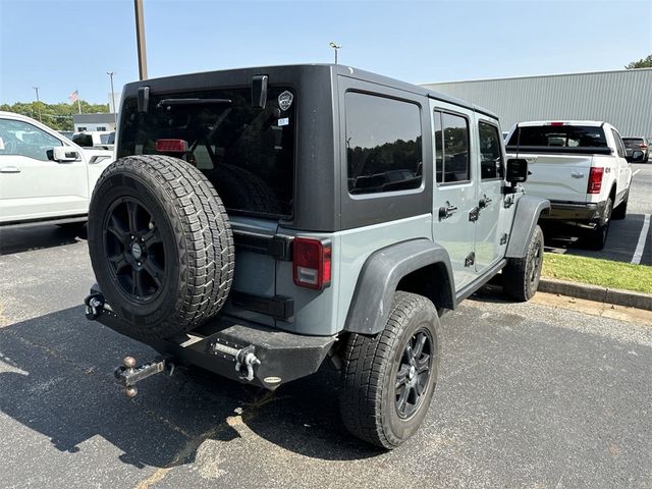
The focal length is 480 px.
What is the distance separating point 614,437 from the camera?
283cm

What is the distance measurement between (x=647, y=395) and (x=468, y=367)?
3.92ft

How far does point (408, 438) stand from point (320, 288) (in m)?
1.14

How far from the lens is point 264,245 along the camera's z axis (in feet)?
7.64

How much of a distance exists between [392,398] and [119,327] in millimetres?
1596

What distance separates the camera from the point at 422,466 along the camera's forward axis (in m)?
2.56

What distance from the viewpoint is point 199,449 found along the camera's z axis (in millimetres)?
2666

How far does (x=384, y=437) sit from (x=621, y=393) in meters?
1.93

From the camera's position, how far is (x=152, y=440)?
2723 mm

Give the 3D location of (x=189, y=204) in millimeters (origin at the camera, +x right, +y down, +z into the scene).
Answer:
(-619, -183, 2182)

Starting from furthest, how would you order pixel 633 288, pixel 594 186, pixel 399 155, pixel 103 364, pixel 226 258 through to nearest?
pixel 594 186 → pixel 633 288 → pixel 103 364 → pixel 399 155 → pixel 226 258

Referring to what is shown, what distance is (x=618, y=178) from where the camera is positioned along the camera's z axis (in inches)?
319

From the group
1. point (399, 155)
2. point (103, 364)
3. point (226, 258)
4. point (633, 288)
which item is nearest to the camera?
point (226, 258)

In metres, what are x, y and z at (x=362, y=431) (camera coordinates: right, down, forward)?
(0.19, 0.98, 2.51)

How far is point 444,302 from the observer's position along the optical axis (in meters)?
3.20

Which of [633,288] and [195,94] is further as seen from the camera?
[633,288]

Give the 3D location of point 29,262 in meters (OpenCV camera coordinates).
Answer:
(-4.11, 0.25, 6.63)

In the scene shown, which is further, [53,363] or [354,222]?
[53,363]

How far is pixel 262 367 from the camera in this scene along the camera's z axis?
7.18ft

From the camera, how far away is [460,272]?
12.0 ft

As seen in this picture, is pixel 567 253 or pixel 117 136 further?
pixel 567 253

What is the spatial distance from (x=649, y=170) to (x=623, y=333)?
23.0m

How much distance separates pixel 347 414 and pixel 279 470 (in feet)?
1.51
